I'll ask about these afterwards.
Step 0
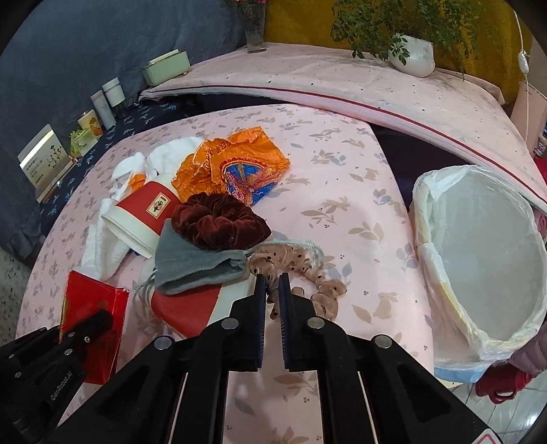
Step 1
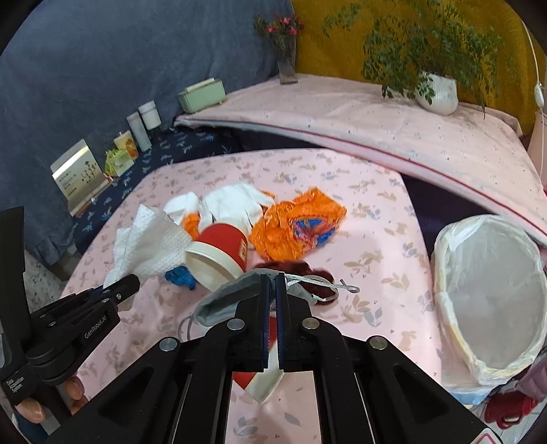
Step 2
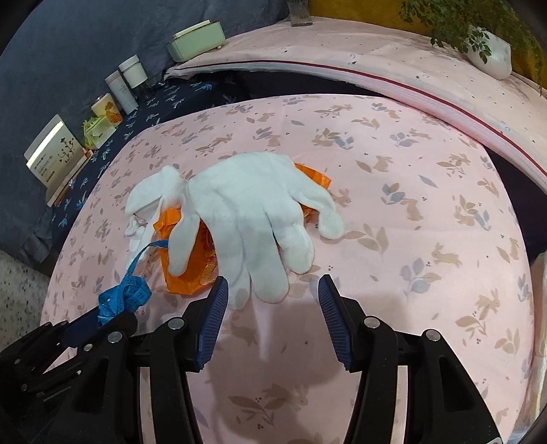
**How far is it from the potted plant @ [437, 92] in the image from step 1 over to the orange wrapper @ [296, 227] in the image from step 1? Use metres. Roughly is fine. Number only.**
0.66

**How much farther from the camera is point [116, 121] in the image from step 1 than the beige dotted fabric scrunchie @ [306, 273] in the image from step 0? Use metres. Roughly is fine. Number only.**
0.53

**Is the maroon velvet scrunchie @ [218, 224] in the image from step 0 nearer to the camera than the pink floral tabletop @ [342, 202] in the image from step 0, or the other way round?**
maroon velvet scrunchie

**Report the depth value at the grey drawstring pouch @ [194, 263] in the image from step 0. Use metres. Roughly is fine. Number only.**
0.15

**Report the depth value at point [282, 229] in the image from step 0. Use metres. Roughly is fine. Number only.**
0.21

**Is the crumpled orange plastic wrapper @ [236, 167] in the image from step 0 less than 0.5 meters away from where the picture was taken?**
Yes.

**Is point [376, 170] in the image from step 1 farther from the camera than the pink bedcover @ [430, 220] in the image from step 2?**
Yes.

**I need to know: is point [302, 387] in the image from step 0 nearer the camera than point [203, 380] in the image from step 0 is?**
No.

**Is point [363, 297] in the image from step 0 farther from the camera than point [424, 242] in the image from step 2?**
Yes.

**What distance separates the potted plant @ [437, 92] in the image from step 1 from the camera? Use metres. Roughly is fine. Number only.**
0.44

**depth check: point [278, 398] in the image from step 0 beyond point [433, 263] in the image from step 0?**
No.

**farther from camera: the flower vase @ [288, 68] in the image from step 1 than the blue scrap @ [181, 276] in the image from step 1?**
Yes.

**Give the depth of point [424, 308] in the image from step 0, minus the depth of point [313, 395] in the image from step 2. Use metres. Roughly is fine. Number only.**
0.04

